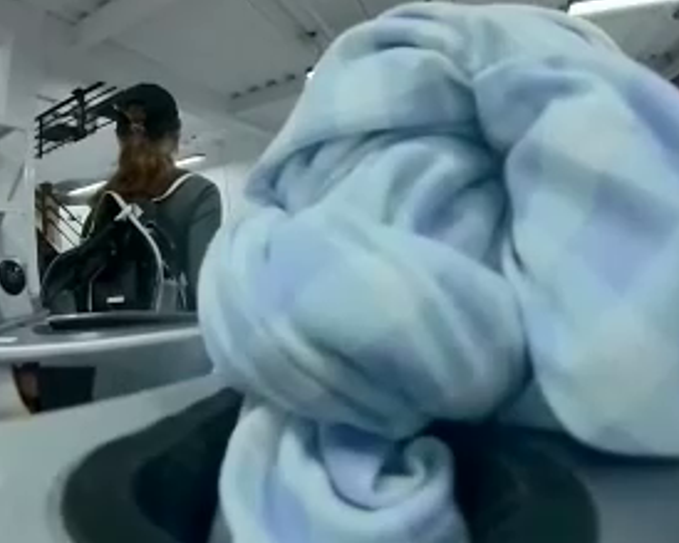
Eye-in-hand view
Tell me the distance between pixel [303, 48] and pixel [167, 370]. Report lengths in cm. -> About 376.5 cm
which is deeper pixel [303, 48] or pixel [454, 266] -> Pixel [303, 48]
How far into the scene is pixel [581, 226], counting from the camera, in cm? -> About 6.7 cm
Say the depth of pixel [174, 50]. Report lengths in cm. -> About 283.2 cm
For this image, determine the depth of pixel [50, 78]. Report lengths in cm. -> About 207.5 cm
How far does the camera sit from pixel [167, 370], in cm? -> About 12.8 cm
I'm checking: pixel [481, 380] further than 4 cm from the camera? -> Yes
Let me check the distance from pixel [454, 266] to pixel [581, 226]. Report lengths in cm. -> About 2.7 cm
